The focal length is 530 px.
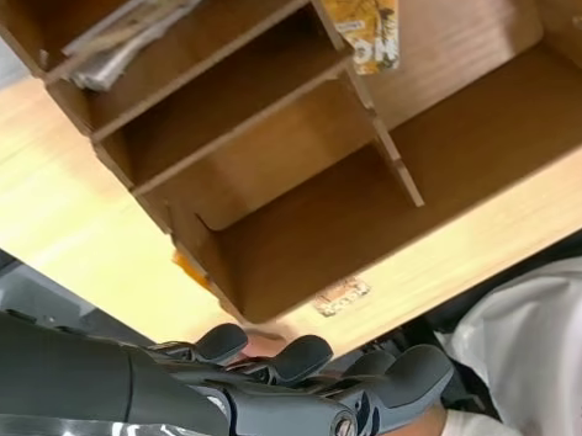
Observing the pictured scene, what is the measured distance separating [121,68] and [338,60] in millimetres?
84

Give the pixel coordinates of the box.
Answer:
(340, 297)

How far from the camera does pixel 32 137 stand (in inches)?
11.67

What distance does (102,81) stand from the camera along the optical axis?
0.677 ft

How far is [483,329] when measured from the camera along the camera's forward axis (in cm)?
89.7

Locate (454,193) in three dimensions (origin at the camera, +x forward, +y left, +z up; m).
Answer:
(0.239, -0.073, 0.011)

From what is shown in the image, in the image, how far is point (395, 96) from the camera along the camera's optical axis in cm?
26.4

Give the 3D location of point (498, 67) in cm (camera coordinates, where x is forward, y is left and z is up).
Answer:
(26.7, -10.3, 7.5)

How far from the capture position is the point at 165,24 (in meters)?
0.208

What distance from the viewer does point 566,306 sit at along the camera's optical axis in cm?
78.6

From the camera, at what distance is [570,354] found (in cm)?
74.9

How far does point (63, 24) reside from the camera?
0.674 ft

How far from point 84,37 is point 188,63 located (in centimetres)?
3.7
